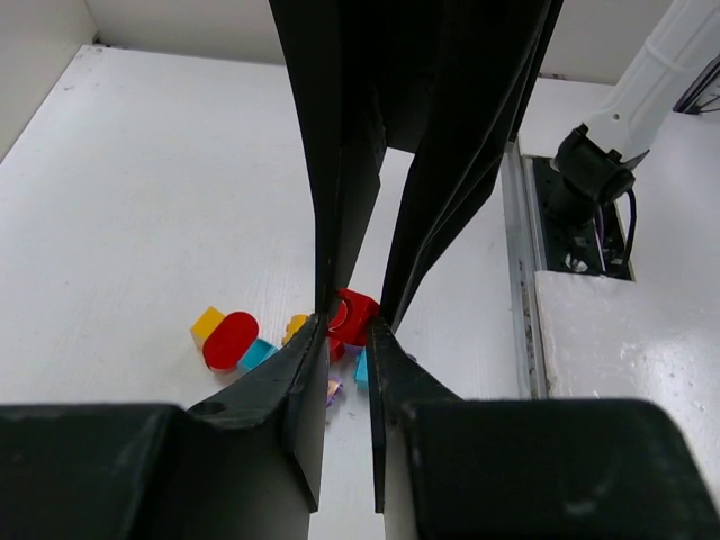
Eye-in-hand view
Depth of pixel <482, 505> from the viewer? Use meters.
About 0.029 meters from the camera.
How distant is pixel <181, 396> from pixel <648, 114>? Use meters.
roughly 0.551 meters
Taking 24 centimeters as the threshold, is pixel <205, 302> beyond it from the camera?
yes
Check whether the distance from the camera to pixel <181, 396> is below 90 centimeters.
yes
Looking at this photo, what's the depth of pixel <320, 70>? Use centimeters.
It's about 11.6 centimeters away.
